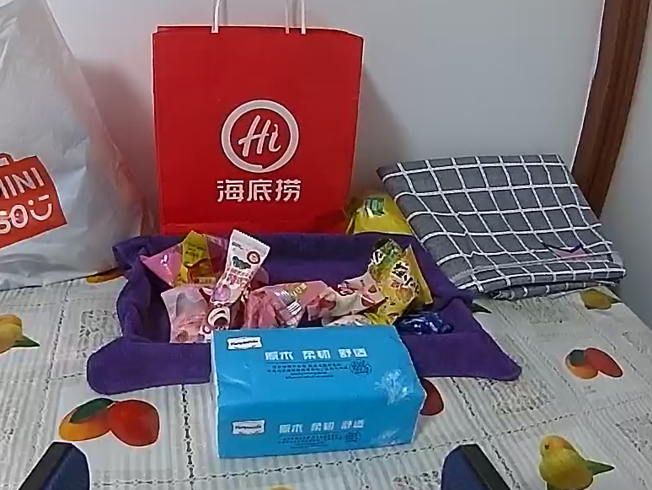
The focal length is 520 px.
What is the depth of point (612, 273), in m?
0.62
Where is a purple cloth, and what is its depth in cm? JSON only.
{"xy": [140, 359], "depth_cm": 42.5}
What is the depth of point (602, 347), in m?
0.51
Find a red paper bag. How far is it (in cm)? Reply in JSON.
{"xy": [253, 108], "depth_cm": 52.2}
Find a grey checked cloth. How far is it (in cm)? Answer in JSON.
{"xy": [510, 226], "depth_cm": 65.1}
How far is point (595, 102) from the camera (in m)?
0.67
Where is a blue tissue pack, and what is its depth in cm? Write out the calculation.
Pixel: (295, 390)
Edges: (216, 394), (420, 383)
Size in pixels = √((420 − 216)² + (394 − 383)²) = 204 px
Physical size ≈ 14.9 cm
Distance = focal length × physical size / size in pixels = 520 × 14.9 / 204 = 38.0 cm
